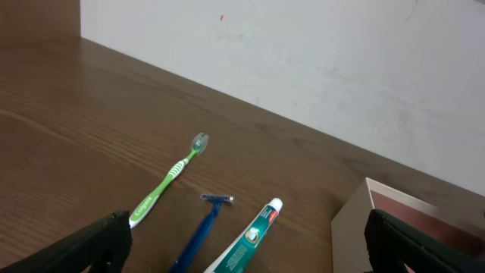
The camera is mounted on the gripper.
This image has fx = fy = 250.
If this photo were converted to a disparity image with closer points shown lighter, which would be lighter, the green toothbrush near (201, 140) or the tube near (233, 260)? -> the tube
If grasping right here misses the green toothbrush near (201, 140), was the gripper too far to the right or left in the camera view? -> right
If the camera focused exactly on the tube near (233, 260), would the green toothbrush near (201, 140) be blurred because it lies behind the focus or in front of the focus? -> behind the focus
